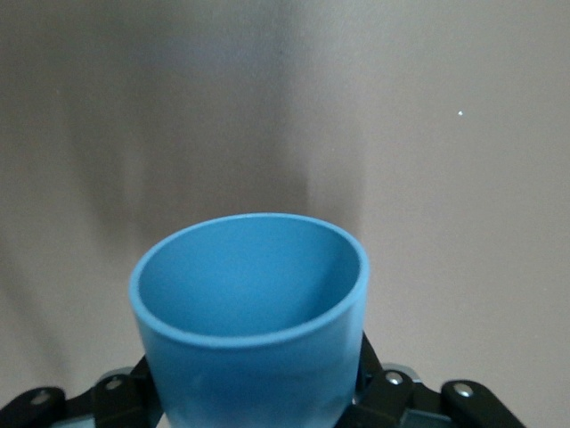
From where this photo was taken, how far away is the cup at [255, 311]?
Roughly 15.4 centimetres.
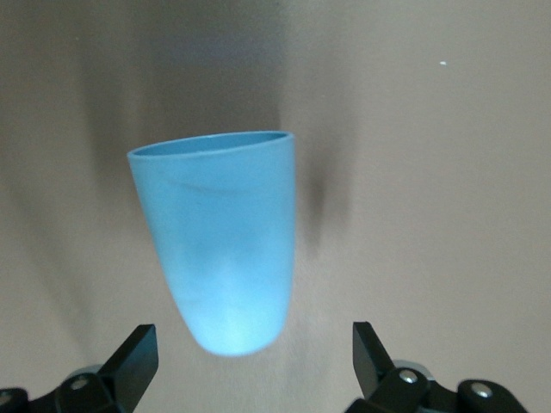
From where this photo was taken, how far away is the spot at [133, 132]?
Roughly 19.1 centimetres.
